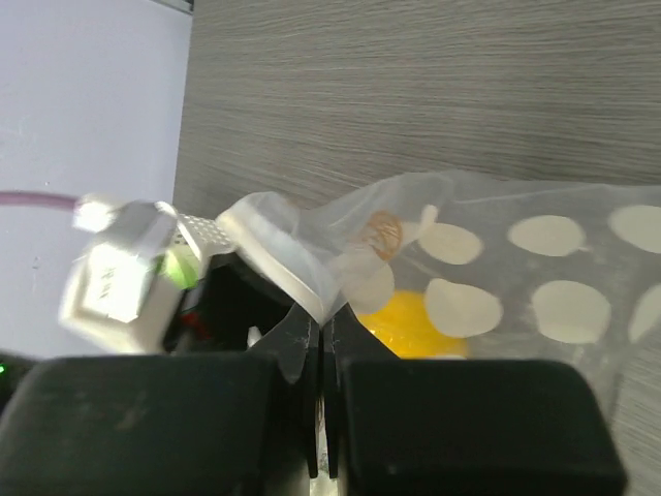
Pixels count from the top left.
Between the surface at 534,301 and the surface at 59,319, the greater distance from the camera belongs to the surface at 59,319.
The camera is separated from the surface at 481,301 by 28cm.
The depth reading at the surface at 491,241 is 28cm.
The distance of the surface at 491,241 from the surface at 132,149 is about 59cm.
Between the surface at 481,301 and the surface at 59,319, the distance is 67cm.
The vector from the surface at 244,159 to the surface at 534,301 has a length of 36cm.
